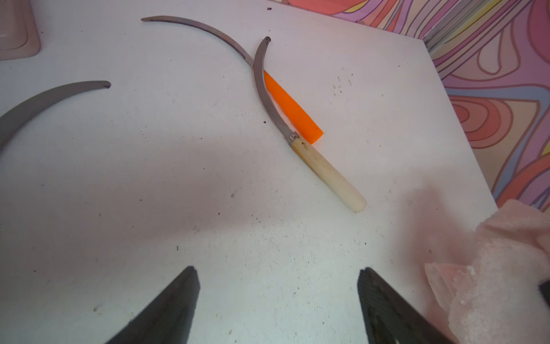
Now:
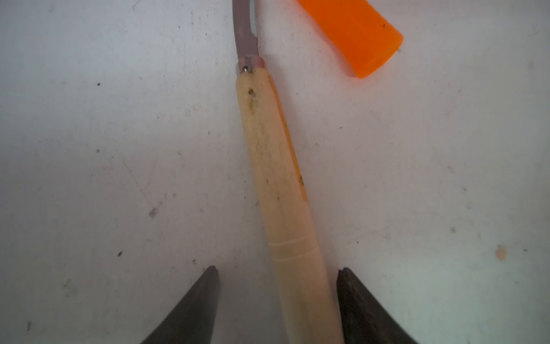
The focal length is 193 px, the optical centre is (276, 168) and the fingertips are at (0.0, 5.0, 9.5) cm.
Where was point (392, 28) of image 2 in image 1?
[320, 129]
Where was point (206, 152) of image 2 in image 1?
[253, 170]
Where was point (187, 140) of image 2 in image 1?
[245, 165]
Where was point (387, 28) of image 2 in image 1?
[318, 129]
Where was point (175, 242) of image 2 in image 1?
[243, 208]
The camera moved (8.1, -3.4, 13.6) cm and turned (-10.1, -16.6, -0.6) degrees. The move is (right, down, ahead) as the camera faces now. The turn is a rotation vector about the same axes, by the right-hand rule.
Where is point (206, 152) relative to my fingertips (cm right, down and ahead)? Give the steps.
Same point in image 1: (253, 170)
Lens distortion: small
With the camera's turn undone = (253, 170) rotated by (10.1, 16.6, 0.6) degrees = (310, 135)
Disparity in x = 310 − 206 = 104 px
Pixels from centre = 310 − 276 = 34 px
Depth = (focal length × move right − pixels from centre × move ahead) / disparity = (193 × 8.1 − 34 × 13.6) / 104 = (1563.3 − 462.4) / 104 = 1100.9 / 104 = 10.6 cm
Right of the camera = (x − centre x) × depth / focal length = (206 − 276) × 10.6 / 193 = -3.8 cm
Down from the camera = (y − centre y) × depth / focal length = (152 − 168) × 10.6 / 193 = -0.9 cm
From the fingertips = (right, down, depth) − fingertips = (-3.8, -0.9, 10.6) − (0.0, 5.0, 9.5) = (-3.8, -5.9, 1.1) cm
Between the fingers? no
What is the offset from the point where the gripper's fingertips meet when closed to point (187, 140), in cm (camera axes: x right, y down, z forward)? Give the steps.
Same point in image 1: (245, 165)
Lens distortion: small
With the camera's turn undone = (245, 165) rotated by (10.1, 16.6, 0.6) degrees = (302, 130)
Disparity in x = 302 − 187 = 115 px
Pixels from centre = 302 − 276 = 26 px
Depth = (focal length × move right − pixels from centre × move ahead) / disparity = (193 × 8.1 − 26 × 13.6) / 115 = (1563.3 − 353.6) / 115 = 1209.7 / 115 = 10.5 cm
Right of the camera = (x − centre x) × depth / focal length = (187 − 276) × 10.5 / 193 = -4.8 cm
Down from the camera = (y − centre y) × depth / focal length = (140 − 168) × 10.5 / 193 = -1.5 cm
From the fingertips = (right, down, depth) − fingertips = (-4.8, -1.5, 10.5) − (0.0, 5.0, 9.5) = (-4.8, -6.5, 1.0) cm
Between the fingers? no
